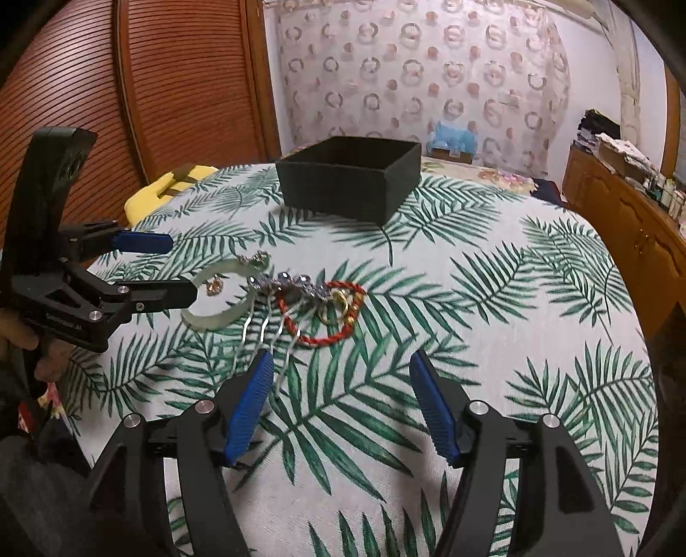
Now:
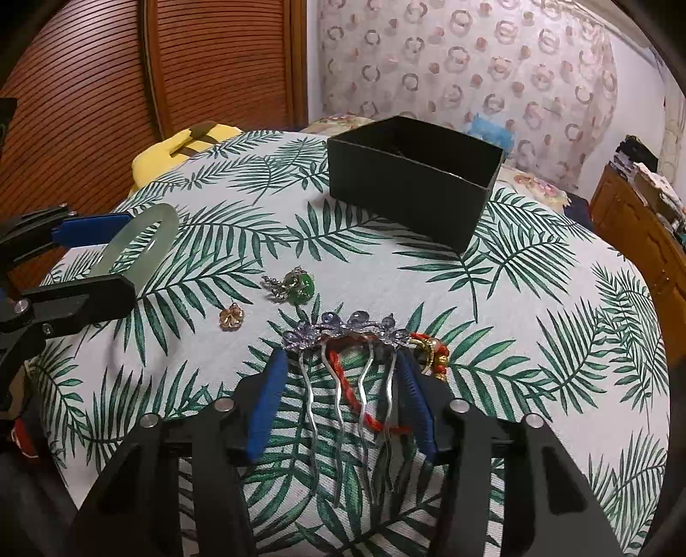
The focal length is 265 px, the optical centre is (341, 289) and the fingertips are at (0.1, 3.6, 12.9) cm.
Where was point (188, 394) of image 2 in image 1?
[183, 338]
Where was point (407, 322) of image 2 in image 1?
[334, 272]
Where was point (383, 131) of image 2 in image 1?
[324, 150]
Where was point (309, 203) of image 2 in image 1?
[269, 212]
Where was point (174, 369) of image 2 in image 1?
[174, 326]
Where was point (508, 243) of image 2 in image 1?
[428, 213]
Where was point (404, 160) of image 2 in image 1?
[330, 166]
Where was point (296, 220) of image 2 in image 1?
[260, 225]
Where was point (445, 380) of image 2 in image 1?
[361, 305]
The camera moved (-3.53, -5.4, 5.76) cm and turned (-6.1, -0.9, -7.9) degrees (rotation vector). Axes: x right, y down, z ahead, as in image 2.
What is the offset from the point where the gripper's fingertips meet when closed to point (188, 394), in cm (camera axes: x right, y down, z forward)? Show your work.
Same point in image 1: (183, 338)
Lens distortion: too large to triangulate
Estimated depth ≈ 11.5 cm
Right of the camera ≈ -8.1 cm
Down from the camera ≈ 5.6 cm
From the fingertips = (right, down, depth) − fingertips = (-8.1, 5.6, 11.5) − (0.1, 3.6, 12.9) = (-8.2, 2.0, -1.4) cm
Between the fingers? no
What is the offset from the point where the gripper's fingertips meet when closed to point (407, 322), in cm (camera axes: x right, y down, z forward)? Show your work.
Same point in image 1: (334, 272)
Lens distortion: small
Without the rotation = (334, 272) rotated by (6.1, 0.9, 7.9) degrees = (342, 243)
Parallax in y = 243 − 322 = -79 px
Pixels from centre = 243 − 289 = -46 px
Depth = (focal length × move down − pixels from centre × move ahead) / parallax = (265 × (-5.4) − (-46) × 5.76) / (-79) = (-1431 − (-264.96)) / (-79) = -1166.04 / (-79) = 14.8 cm
Right of the camera ≈ 3.8 cm
Down from the camera ≈ 1.9 cm
From the fingertips = (right, down, depth) − fingertips = (3.8, 1.9, 14.8) − (0.1, 3.6, 12.9) = (3.7, -1.7, 1.9) cm
Between the fingers? no
